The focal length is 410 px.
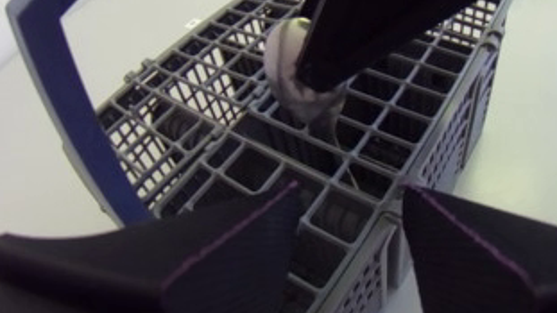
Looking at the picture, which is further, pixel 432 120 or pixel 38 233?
pixel 38 233

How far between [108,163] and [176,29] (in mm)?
384

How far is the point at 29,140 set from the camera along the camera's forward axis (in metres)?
0.38

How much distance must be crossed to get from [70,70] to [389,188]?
0.10m

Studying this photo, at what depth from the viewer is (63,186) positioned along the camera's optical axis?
1.089 ft

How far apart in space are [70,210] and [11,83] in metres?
0.29

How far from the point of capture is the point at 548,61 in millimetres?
307

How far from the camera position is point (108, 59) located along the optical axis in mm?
448

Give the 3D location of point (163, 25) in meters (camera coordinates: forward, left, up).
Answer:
(0.470, 0.146, 0.155)

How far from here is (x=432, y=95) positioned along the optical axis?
0.548ft

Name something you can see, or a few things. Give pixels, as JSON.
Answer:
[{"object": "spoon", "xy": [282, 52]}]

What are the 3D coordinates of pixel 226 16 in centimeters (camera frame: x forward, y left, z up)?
(22.3, 3.2, 7.9)

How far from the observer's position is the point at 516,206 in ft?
0.77

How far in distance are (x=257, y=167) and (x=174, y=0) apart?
42.9 centimetres

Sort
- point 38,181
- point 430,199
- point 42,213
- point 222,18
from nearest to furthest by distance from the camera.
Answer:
point 430,199 → point 222,18 → point 42,213 → point 38,181

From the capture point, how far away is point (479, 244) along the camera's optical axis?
0.06 meters

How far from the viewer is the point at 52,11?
0.264 ft

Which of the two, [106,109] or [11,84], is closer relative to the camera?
[106,109]
